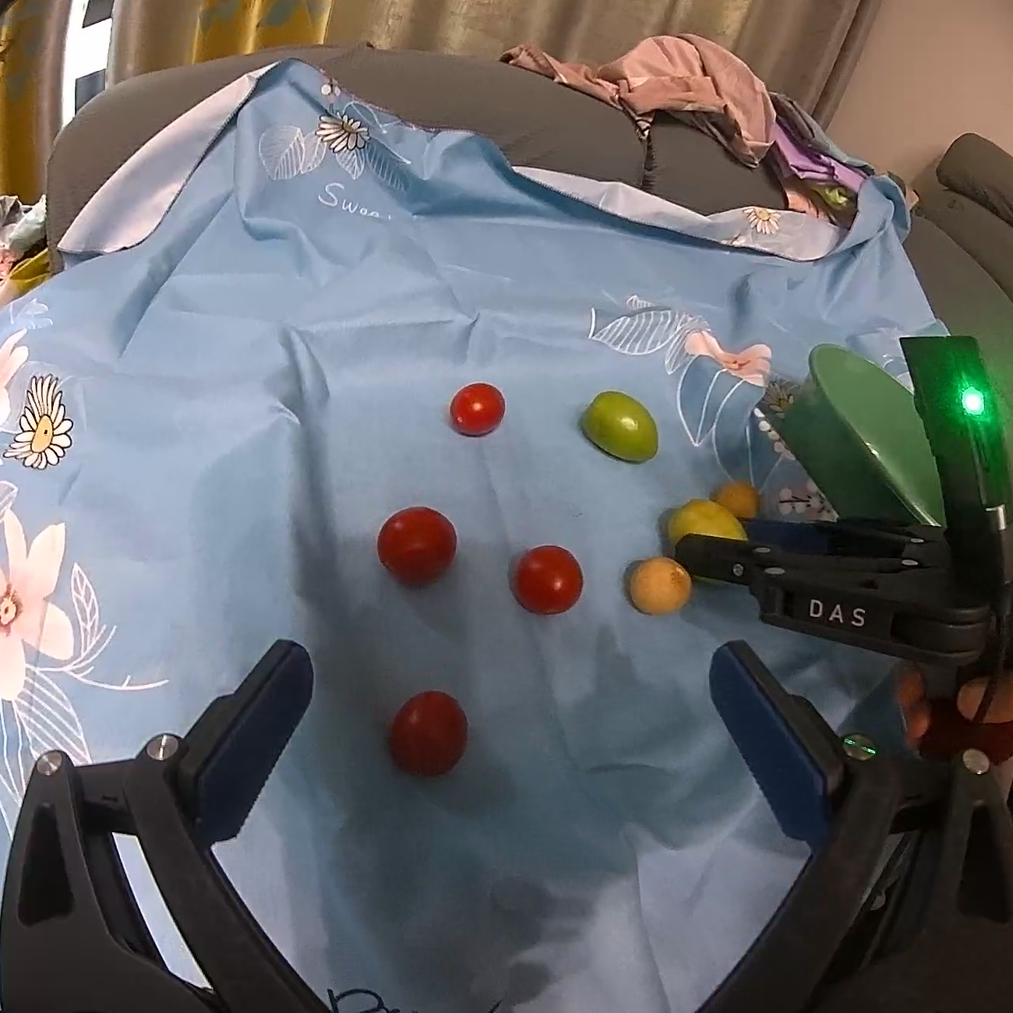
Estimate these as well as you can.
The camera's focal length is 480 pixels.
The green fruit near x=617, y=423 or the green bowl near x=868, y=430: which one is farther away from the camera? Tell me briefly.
the green bowl

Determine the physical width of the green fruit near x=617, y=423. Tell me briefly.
That'd be about 4.5 centimeters.

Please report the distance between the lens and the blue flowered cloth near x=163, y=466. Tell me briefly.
Depth: 18.1 centimeters.

